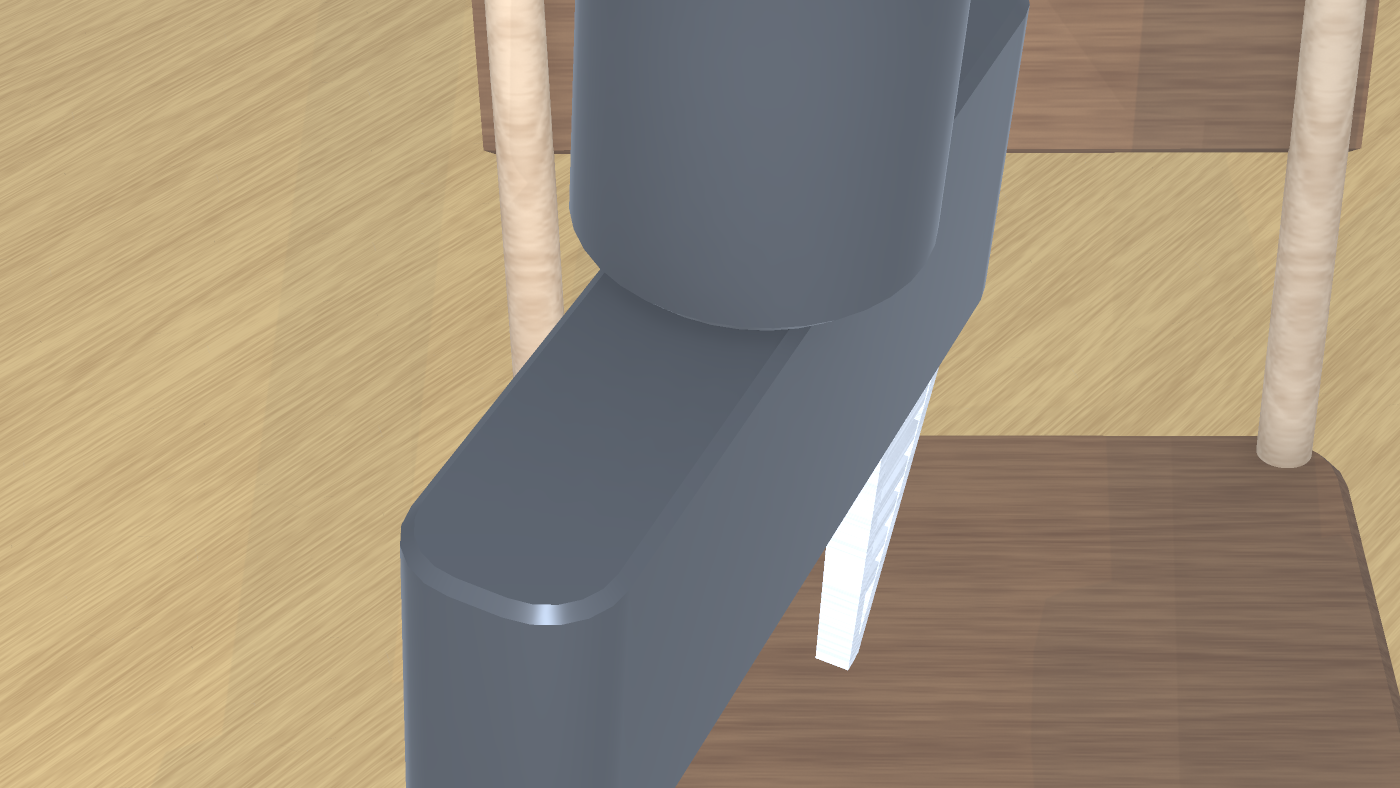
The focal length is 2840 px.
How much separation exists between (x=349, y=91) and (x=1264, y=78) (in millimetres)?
1553

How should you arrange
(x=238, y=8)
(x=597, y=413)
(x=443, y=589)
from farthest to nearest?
(x=238, y=8) > (x=597, y=413) > (x=443, y=589)

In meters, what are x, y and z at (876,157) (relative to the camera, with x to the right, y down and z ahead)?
(0.020, -0.027, 0.327)

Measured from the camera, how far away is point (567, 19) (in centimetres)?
133.0

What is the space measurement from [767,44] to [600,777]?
0.285ft

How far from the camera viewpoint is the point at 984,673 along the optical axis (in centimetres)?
132.1

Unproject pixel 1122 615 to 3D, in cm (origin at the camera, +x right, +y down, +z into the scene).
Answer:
(20.1, 10.5, 135.3)

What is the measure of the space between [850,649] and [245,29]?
2.469m

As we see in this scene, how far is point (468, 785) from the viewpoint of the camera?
33.1cm

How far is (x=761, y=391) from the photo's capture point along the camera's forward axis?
1.108 ft

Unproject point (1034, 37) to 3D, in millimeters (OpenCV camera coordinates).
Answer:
(156, -166, 1326)

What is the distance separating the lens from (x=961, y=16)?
0.327 m

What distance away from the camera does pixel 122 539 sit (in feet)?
7.148

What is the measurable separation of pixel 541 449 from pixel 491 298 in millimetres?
2127

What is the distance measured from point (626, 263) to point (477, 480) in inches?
1.41

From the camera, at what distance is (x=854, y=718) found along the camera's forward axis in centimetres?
129.7

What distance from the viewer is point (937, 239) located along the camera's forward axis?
39.5 centimetres

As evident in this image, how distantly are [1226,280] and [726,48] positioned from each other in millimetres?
2174

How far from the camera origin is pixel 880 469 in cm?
45.5

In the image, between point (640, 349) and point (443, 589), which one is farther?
point (640, 349)

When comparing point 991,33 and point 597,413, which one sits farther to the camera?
point 991,33

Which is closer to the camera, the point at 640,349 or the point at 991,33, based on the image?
the point at 640,349

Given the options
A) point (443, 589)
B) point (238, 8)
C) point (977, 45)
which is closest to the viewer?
point (443, 589)
